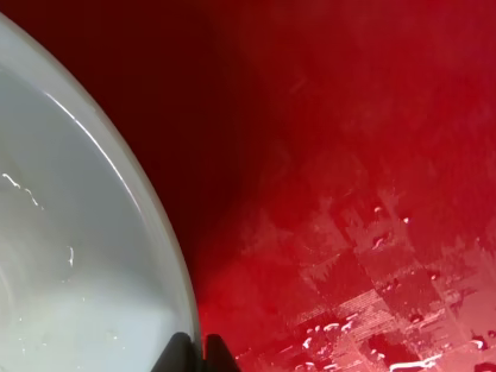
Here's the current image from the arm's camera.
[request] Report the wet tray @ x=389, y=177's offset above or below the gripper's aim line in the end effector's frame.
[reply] 4.1 centimetres up.
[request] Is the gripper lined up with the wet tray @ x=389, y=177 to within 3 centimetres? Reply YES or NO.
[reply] NO.
